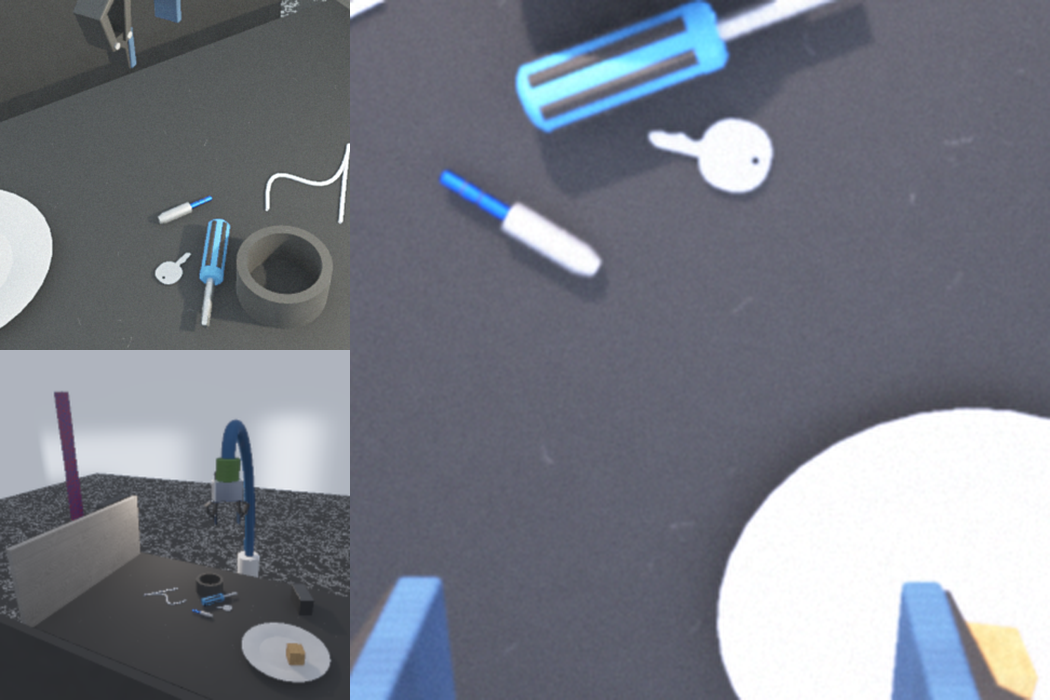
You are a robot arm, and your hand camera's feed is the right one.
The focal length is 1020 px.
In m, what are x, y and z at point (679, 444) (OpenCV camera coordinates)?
(-0.009, 0.043, 0.467)

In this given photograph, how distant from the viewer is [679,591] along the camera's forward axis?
49.9 centimetres

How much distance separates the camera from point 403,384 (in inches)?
18.04

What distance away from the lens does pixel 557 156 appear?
1.368ft

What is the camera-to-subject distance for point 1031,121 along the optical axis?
0.406 metres

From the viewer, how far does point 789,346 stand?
0.447 meters

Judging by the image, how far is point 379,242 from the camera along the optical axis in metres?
0.433

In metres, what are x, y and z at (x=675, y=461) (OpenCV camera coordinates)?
(-0.011, 0.051, 0.471)

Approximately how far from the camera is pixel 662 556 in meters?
0.491

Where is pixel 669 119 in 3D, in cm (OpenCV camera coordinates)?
(-1.2, -9.2, 41.0)

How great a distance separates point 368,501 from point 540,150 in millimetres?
187

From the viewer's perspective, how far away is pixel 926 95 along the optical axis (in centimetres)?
40.4

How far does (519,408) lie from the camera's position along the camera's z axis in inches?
18.18
